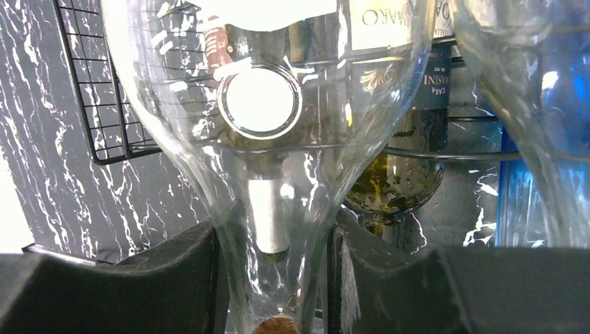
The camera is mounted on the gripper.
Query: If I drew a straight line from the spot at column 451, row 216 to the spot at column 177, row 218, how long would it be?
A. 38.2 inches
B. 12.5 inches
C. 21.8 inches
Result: B. 12.5 inches
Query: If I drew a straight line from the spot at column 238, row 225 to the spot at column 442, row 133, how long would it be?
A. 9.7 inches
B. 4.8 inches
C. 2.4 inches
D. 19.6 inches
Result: B. 4.8 inches
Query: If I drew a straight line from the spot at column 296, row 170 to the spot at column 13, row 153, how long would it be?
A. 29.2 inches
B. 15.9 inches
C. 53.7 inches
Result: A. 29.2 inches
